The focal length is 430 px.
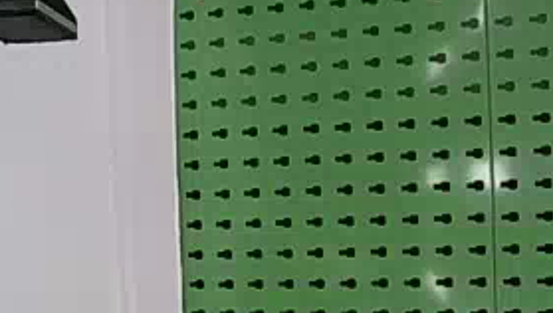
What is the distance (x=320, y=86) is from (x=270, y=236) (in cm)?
25.3

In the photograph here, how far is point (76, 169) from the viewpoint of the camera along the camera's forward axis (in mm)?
668

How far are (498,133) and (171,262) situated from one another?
1.818 ft

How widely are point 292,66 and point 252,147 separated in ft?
0.47

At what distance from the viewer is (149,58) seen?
0.71 metres

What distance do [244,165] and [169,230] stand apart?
166 mm

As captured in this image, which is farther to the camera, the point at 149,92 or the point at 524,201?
the point at 149,92

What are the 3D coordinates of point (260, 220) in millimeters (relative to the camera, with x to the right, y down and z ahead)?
(-26, 106, 692)

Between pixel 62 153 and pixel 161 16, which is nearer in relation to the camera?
pixel 62 153

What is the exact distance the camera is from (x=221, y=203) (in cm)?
69.7

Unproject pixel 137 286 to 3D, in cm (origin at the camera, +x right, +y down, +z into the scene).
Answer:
(-23.0, 21.5, 69.2)

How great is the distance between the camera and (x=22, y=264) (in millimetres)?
636

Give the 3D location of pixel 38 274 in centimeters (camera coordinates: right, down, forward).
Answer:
(-36.7, 18.2, 64.4)

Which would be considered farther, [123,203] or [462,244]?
[123,203]

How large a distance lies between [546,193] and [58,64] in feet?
2.52

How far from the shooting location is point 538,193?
0.64 metres

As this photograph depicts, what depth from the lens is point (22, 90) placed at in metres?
0.65

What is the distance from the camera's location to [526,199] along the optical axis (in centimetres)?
64.4

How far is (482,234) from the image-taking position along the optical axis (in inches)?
25.55

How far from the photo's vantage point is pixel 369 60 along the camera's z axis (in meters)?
0.68

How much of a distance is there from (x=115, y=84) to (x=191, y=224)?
0.26 meters
